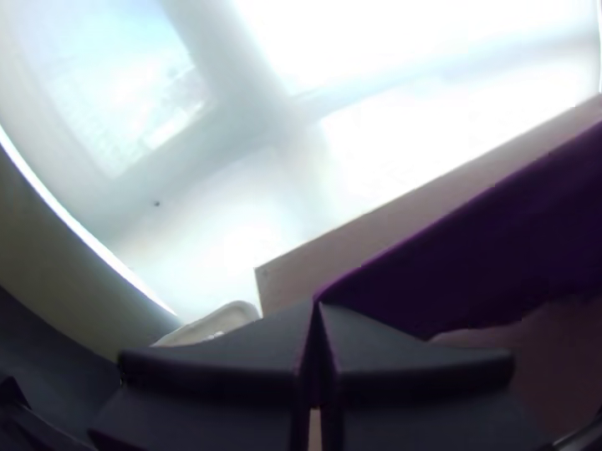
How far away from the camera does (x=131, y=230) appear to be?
25.07 inches

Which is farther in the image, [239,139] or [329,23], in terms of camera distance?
[239,139]

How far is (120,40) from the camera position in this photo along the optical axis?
388 millimetres

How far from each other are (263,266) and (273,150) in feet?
0.800

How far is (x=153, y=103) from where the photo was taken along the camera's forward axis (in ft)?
1.584

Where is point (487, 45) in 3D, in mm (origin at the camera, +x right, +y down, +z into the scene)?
(469, -466, 513)

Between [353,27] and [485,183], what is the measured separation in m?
0.402

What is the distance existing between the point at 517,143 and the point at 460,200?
0.237m

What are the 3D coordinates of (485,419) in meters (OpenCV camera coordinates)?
(0.028, 0.030, 0.030)

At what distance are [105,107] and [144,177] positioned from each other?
0.602 ft

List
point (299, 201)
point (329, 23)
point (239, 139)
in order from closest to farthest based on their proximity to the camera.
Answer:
point (329, 23) → point (239, 139) → point (299, 201)

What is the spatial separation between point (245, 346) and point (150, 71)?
58.0 centimetres

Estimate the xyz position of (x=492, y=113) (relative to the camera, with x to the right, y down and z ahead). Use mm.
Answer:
(533, -321, 634)

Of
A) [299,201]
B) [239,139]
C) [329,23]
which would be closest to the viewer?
[329,23]

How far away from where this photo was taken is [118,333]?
86.8cm

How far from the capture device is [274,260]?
57.8 cm

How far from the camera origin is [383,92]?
0.566m

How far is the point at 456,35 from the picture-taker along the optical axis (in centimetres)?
49.7

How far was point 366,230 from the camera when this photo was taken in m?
0.527

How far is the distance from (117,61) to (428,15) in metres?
0.654

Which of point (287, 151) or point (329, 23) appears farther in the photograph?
point (287, 151)

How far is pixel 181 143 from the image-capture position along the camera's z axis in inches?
21.41

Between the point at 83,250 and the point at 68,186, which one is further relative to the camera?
the point at 83,250
